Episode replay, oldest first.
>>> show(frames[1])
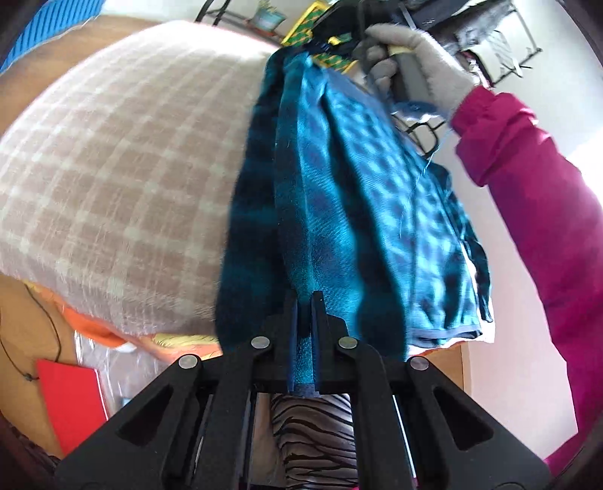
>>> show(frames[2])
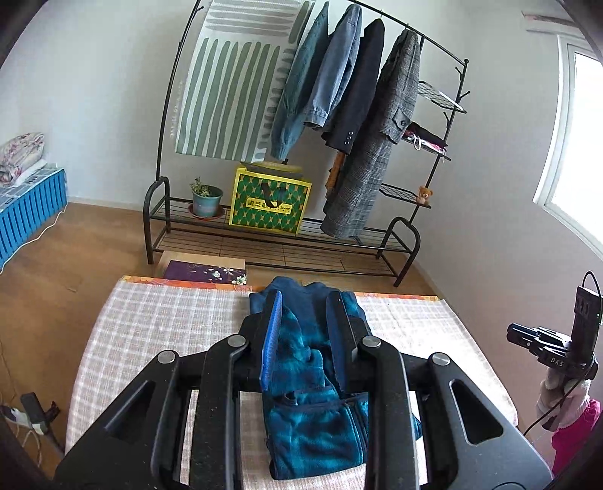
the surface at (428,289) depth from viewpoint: 148.3 cm
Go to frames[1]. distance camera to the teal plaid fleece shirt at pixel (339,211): 22.1 cm
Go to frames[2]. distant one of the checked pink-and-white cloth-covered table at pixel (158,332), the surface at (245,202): the surface at (245,202)
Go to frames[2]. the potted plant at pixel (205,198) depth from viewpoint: 97.5 cm
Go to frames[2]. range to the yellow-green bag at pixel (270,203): 100.3 cm
